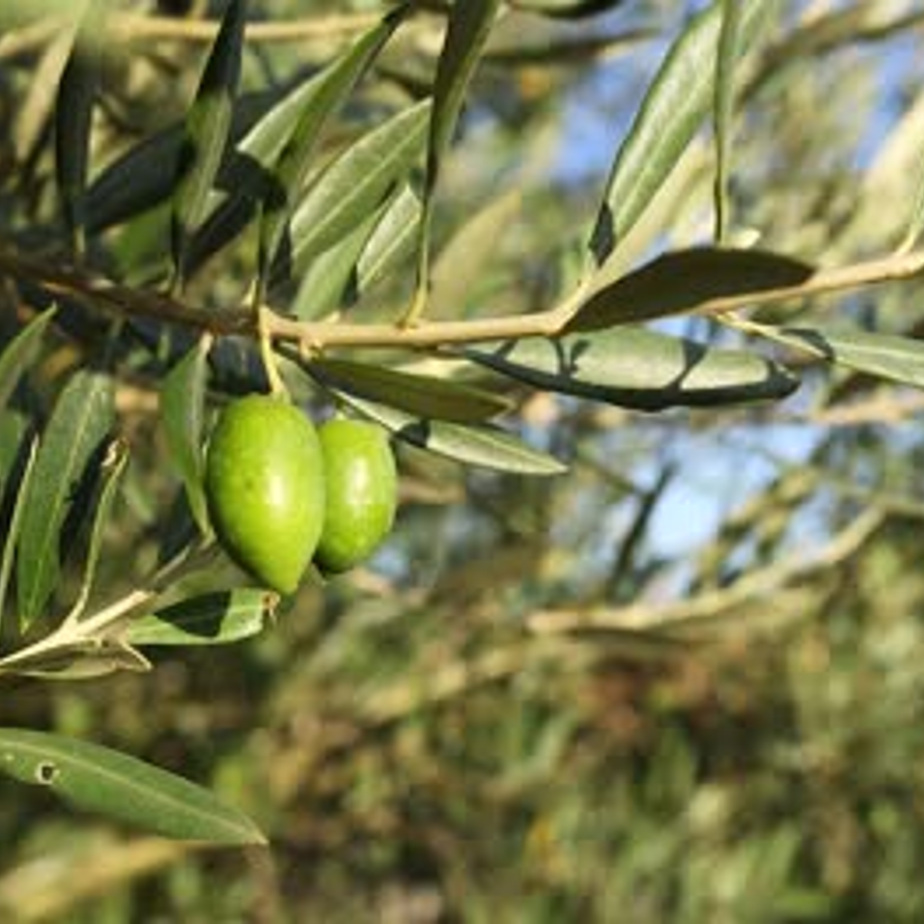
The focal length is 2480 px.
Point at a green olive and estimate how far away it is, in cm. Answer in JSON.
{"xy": [267, 488], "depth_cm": 29.7}
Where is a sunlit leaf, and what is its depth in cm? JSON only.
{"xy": [92, 782], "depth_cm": 32.6}
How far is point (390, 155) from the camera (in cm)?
35.8
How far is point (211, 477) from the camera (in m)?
0.303
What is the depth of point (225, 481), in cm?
30.0
